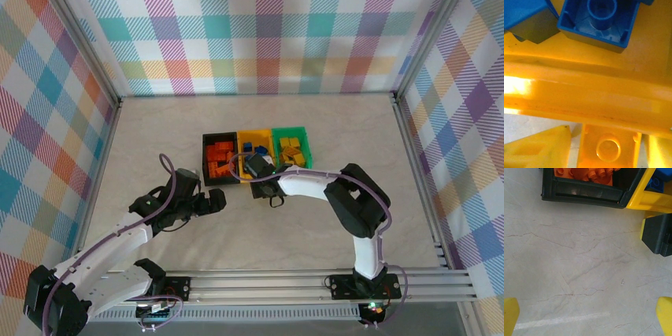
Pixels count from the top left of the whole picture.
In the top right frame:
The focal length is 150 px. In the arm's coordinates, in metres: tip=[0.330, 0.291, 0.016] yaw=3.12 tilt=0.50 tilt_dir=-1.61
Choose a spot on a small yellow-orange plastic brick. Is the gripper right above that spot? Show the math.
Small yellow-orange plastic brick: at (608, 149)
Spot straight below the gripper: (606, 132)
Gap right in the image: about 0.000 m
Gap up in the image: about -0.006 m
Image right, in the arm's axes = (cos(yaw), sin(yaw)) = (cos(3.12), sin(3.12)) = (-1.000, 0.022)
Image up, in the arm's axes = (-sin(yaw), cos(yaw)) = (-0.022, -1.000)
Move = gap right * image right + gap up * image up = 0.000 * (-1.000, 0.022) + (-0.006) * (-0.022, -1.000) = (0.000, 0.006) m
Goal = tip + move = (0.330, 0.291) + (0.000, 0.006) = (0.330, 0.297) m
Length of the move = sqrt(0.000^2 + 0.006^2) = 0.006 m
Lined up (within 0.02 m)? 0.006 < 0.02, so yes
